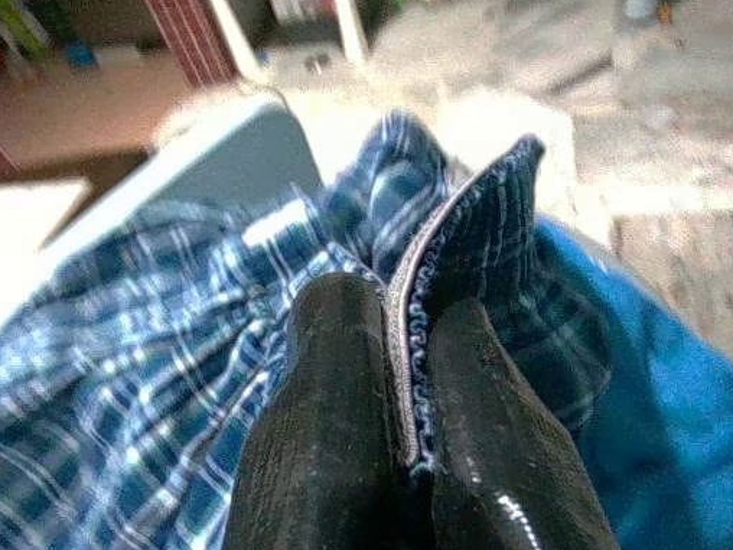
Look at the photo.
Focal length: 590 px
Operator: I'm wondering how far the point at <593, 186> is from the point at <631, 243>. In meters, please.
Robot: Roughly 0.165 m.
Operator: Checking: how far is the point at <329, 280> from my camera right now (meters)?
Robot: Approximately 0.080 m.
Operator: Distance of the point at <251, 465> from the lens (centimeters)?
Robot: Roughly 6.0 cm.
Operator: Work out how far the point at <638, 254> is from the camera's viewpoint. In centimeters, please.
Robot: Roughly 103.1 cm.
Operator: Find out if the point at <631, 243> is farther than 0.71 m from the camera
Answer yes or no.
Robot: yes
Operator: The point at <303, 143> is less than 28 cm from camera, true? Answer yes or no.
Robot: no
